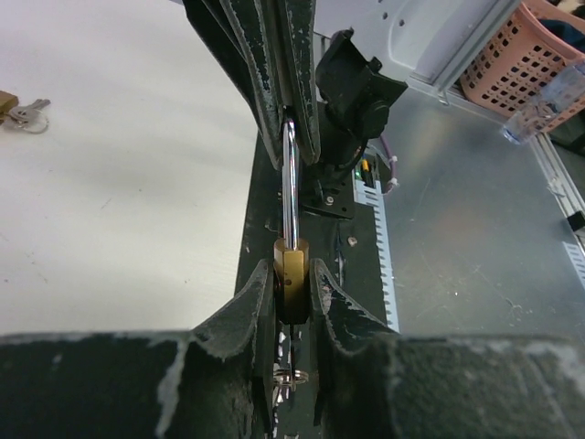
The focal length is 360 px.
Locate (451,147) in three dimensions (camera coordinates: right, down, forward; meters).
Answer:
(0.259, -0.121, 0.602)

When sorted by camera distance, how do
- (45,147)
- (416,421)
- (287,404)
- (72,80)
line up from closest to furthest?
(416,421) → (287,404) → (45,147) → (72,80)

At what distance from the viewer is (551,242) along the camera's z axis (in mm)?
555

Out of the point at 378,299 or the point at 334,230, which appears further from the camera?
the point at 334,230

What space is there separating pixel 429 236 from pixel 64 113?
43.9cm

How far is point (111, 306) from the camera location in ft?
0.923

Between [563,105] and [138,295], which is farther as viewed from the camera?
[563,105]

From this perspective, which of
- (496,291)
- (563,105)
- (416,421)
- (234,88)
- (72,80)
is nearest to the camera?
(416,421)

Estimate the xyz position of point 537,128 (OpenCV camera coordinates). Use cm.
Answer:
(46.1, -17.4, 68.2)

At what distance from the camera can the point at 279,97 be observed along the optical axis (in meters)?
0.113

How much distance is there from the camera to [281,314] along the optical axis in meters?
0.122

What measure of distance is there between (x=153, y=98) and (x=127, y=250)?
7.99 inches

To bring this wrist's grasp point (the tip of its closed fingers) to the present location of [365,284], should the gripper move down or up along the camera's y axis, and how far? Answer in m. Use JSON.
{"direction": "down", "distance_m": 0.051}

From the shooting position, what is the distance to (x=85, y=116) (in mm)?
370

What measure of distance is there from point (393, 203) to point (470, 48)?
0.392 metres

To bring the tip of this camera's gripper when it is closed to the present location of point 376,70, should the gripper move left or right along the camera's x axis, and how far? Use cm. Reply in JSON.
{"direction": "right", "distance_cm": 7.4}

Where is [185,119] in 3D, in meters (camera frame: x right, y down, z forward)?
(-0.134, -0.117, 0.420)

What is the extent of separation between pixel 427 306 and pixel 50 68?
49.1cm

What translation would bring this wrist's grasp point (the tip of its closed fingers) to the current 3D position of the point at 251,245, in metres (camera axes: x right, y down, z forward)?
(-0.045, 0.008, 0.216)

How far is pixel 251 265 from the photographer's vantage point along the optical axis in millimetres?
353

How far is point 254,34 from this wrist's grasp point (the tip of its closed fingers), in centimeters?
8.7

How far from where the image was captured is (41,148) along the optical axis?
1.090ft

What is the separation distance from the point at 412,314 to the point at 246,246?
0.626 ft

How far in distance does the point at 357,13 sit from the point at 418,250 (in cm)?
44.3

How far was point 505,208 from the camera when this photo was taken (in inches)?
21.99

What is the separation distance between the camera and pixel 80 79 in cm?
39.5

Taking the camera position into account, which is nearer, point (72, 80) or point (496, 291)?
point (72, 80)
